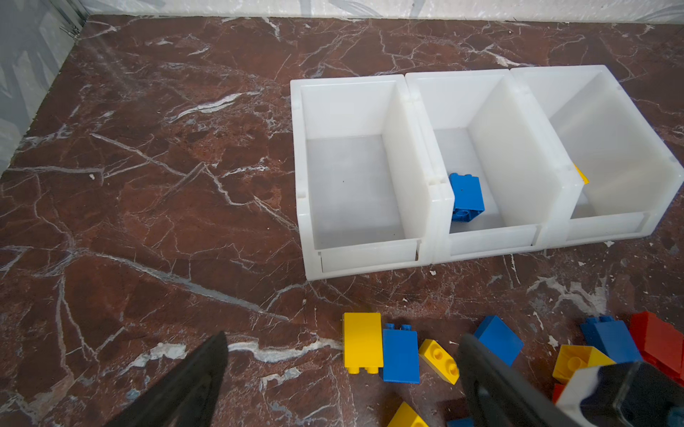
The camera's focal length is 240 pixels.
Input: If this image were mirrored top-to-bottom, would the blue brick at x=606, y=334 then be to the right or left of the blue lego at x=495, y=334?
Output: right
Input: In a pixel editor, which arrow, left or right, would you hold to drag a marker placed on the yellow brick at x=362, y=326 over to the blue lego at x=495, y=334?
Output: right
